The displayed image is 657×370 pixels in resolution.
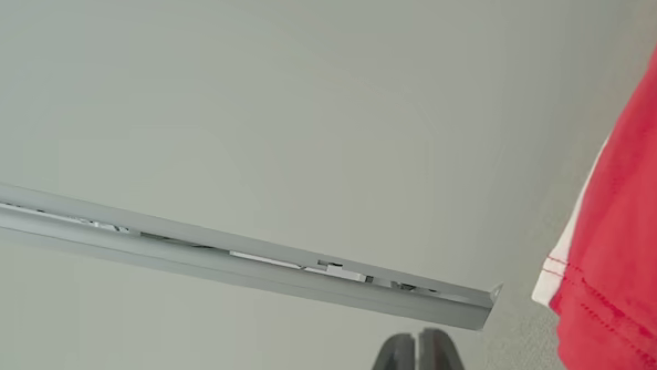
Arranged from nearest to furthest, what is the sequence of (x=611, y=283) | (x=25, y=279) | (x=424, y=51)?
1. (x=611, y=283)
2. (x=424, y=51)
3. (x=25, y=279)

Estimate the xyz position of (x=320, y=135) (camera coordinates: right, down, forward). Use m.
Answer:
(-0.009, -0.058, 0.700)

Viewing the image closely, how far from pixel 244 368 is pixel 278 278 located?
0.178 meters

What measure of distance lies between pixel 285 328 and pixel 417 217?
26.5 cm

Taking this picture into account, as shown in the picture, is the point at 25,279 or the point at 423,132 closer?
the point at 423,132

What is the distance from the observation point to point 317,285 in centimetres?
78.3

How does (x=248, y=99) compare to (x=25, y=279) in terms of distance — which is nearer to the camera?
(x=248, y=99)

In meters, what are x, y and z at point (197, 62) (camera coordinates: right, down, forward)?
(-0.145, -0.134, 0.686)

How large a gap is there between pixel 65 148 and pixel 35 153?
4.0 cm

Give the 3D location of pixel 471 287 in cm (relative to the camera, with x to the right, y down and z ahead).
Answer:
(20.7, 14.6, 76.4)

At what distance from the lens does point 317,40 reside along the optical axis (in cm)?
66.1

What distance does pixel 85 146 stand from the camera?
0.740 metres

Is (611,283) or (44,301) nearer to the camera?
(611,283)

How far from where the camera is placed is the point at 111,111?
720 millimetres

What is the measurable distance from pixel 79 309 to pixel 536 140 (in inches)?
27.04

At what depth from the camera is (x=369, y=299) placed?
78.5 cm

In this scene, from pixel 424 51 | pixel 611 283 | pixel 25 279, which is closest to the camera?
pixel 611 283

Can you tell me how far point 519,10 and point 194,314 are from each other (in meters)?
0.591

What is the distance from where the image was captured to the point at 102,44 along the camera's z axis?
0.693m

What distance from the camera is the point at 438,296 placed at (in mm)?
775

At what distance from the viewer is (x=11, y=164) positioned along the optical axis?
0.760 m

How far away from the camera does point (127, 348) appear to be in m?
0.852

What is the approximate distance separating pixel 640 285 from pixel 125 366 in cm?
87.9
